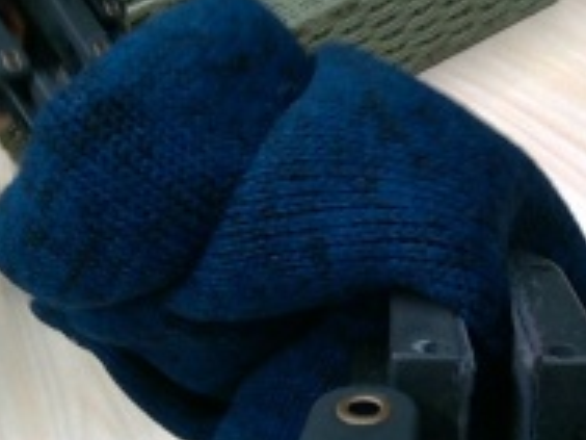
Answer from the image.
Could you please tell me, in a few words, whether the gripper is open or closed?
Slightly open.

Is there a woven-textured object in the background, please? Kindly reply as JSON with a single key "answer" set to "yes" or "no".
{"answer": "yes"}

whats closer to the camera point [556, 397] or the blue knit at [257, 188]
That's point [556, 397].

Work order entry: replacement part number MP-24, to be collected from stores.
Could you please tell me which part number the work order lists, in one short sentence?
The work order lists part number MP-24.

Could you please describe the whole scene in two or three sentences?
A dark blue knitted item with darker flecks lies bunched up on a pale, wood-grained surface. Behind it is an olive-green object with a woven texture, and some dark objects are at the upper left. Dark gripper parts, one with a brass-coloured ring, reach in from the lower right.

